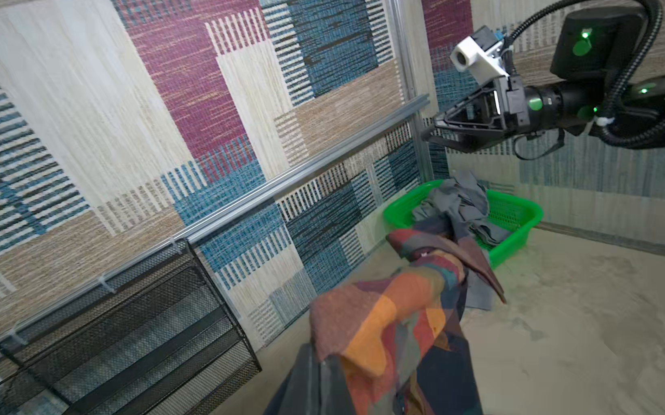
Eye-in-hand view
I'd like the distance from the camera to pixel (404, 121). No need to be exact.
949 mm
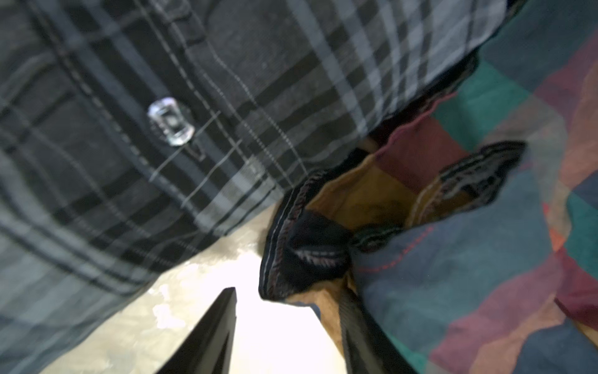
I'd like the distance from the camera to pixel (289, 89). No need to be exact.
61 mm
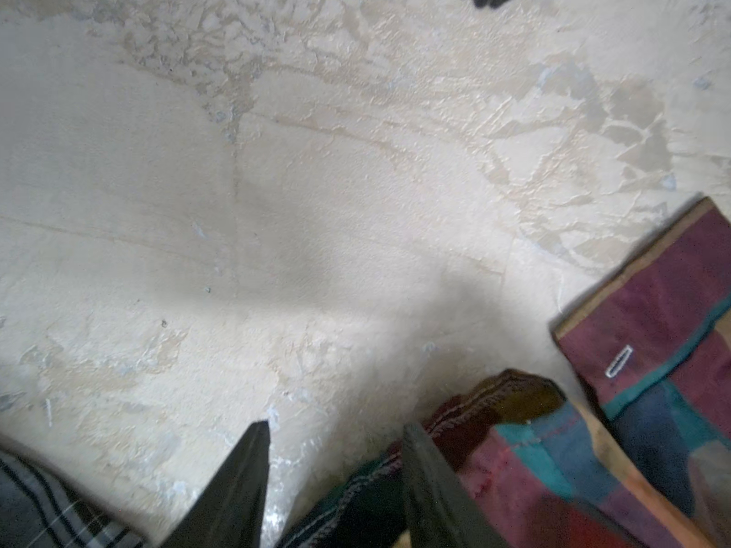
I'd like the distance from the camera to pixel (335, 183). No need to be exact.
149 mm
